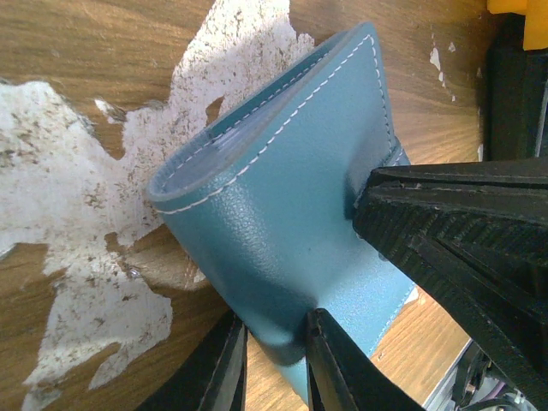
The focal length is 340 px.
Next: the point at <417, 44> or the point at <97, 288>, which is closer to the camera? The point at <97, 288>
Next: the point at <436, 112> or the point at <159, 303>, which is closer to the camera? The point at <159, 303>
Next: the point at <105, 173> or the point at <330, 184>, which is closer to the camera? The point at <105, 173>
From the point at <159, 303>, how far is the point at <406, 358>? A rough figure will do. 20 centimeters
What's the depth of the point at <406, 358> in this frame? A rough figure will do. 22 centimeters
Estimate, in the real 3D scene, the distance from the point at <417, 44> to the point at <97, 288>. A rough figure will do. 14 centimeters
